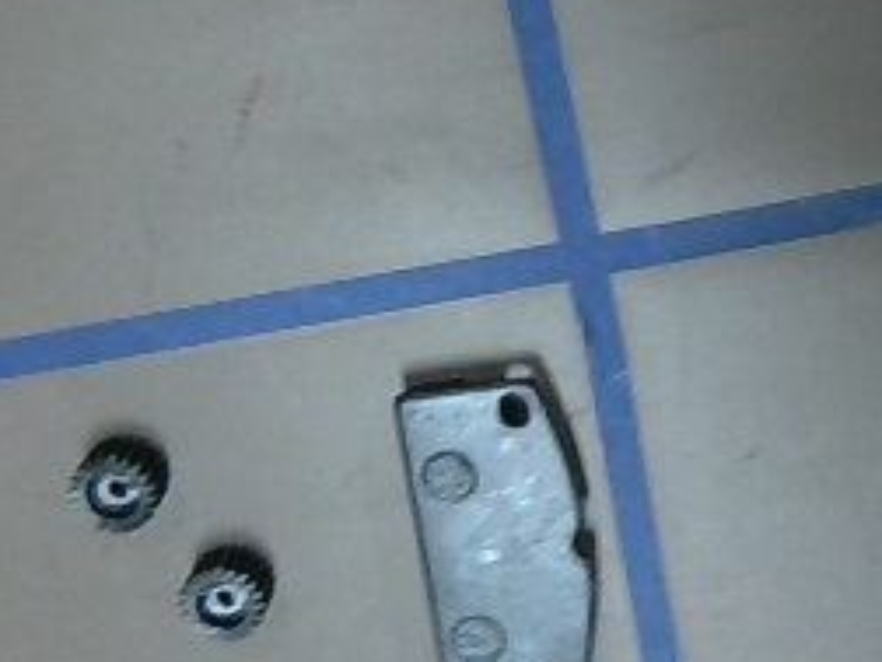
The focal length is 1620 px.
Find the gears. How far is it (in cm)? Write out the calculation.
Pixel: (117, 478)
Edges: (91, 514), (156, 449)
Apparent size = sqrt((156 - 91)^2 + (514 - 449)^2) = 92 px
Actual size: about 2.2 cm
Distance from the camera = focal length * actual size / apparent size = 1620 * 2.2 / 92 = 38.7 cm
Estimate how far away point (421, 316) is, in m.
0.395
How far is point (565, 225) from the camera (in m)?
0.388
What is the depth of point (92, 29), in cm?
37.5
